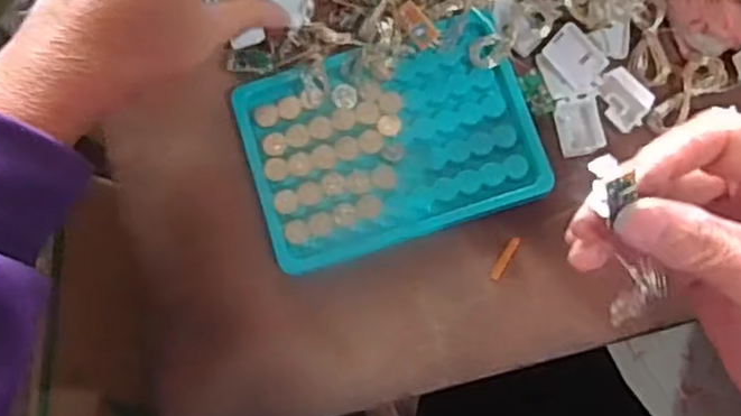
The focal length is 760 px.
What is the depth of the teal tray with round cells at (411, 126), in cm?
35.4
